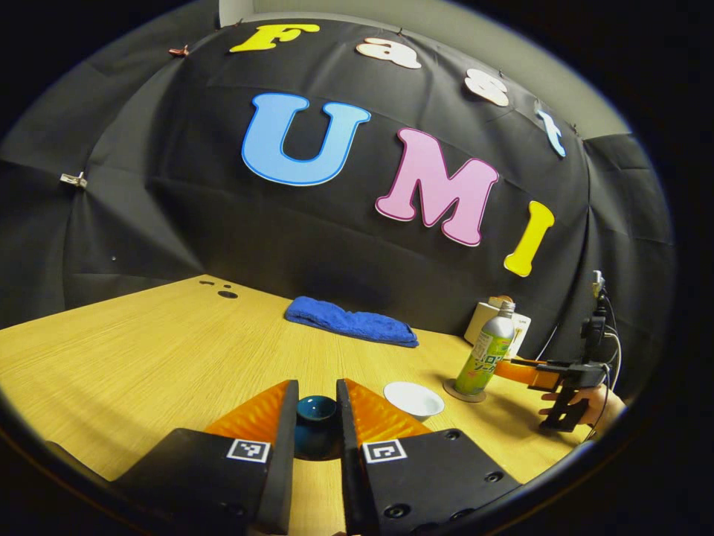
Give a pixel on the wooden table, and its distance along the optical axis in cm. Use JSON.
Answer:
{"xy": [141, 358], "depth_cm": 17.3}

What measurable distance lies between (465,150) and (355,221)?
0.482 m

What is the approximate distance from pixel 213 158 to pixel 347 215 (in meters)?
0.437

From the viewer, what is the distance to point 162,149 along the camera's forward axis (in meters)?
0.434

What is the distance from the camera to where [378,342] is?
570 mm

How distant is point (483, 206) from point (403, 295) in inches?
17.38

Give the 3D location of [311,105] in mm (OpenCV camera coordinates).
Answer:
(-111, -545, 542)

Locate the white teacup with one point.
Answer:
[413, 399]

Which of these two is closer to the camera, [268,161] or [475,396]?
[475,396]

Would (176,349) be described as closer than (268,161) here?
Yes

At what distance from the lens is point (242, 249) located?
0.658 meters

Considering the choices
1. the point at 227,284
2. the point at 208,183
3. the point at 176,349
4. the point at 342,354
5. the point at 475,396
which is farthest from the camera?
the point at 227,284

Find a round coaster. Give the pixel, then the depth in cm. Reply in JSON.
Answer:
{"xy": [467, 398], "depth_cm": 32.3}

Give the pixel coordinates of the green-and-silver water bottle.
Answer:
(486, 354)

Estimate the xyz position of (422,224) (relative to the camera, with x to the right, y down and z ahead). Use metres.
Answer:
(0.198, -0.148, 0.698)

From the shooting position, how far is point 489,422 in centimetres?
24.7

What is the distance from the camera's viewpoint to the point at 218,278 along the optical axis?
0.688 m

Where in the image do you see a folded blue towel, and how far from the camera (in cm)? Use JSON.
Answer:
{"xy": [353, 321], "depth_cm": 64.5}

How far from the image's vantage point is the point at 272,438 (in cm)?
6.6

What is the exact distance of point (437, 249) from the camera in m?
0.729

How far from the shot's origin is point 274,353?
35.1cm

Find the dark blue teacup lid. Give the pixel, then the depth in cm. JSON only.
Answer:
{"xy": [316, 410], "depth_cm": 10.6}

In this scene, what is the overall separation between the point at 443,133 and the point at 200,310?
2.888 ft
